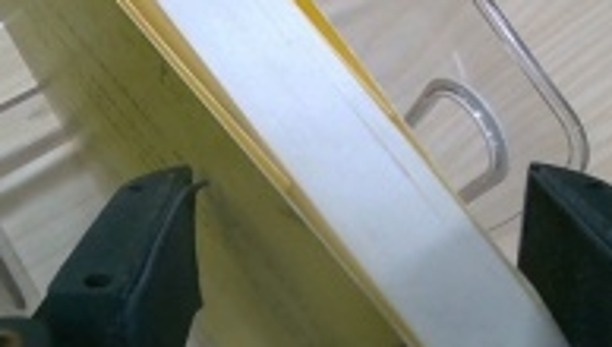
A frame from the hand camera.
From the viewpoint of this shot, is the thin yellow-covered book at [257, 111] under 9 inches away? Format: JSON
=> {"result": true}
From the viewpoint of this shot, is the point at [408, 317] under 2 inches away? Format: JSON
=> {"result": false}
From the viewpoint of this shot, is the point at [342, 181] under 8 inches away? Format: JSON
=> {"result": true}
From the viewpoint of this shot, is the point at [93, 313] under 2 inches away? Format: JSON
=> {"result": false}
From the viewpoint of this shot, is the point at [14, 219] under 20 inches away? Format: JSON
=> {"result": true}
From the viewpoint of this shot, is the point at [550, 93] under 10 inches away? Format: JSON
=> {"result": true}
